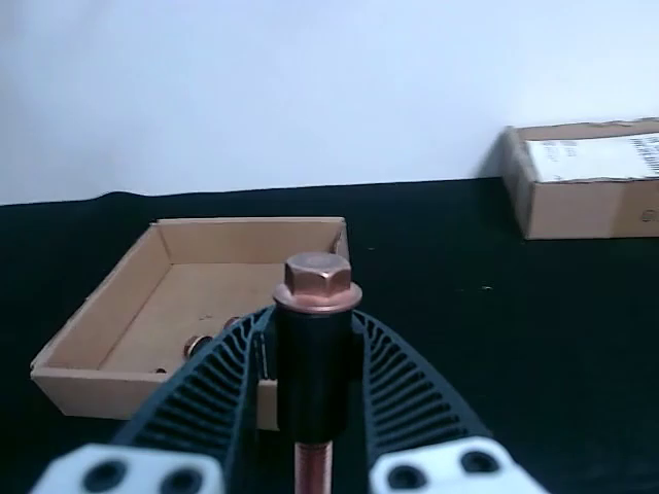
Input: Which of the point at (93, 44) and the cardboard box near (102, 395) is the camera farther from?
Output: the point at (93, 44)
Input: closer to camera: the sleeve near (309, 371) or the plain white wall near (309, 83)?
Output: the sleeve
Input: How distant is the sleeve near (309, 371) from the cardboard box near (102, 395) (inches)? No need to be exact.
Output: 8 in
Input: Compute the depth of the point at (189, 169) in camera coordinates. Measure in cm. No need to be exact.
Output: 51 cm
